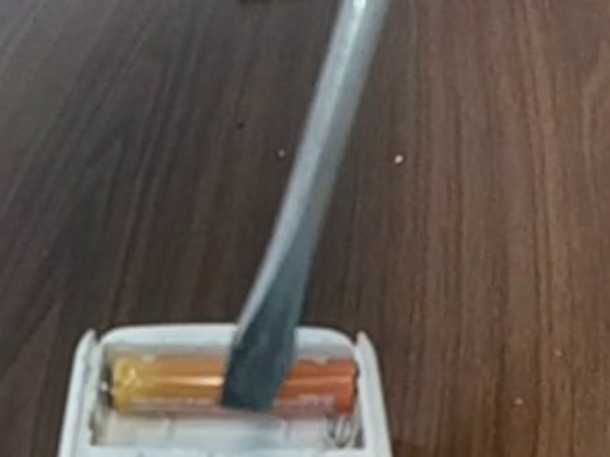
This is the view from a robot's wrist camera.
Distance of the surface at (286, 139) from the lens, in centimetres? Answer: 23.8cm or so.
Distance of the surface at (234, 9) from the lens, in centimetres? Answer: 32.1cm or so.
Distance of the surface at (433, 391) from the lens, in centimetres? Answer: 15.7cm or so.
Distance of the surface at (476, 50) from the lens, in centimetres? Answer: 23.5cm or so.
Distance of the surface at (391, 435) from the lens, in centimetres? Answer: 15.3cm or so.
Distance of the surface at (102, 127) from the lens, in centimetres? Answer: 29.2cm or so.
